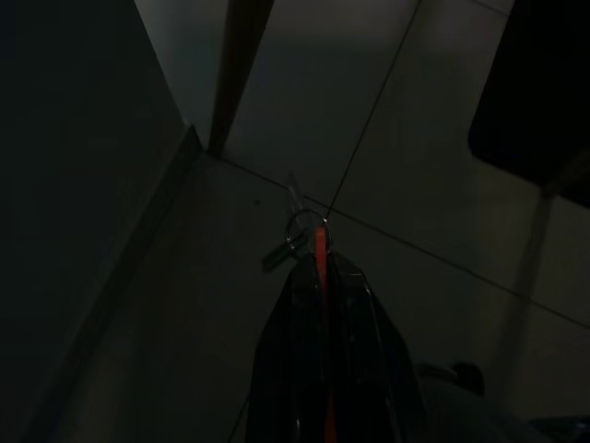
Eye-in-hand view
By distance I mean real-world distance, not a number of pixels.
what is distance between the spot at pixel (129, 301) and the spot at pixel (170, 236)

roughly 5.1in

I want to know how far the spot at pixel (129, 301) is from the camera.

roughly 24.8in

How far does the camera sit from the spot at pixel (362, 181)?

roughly 28.5in

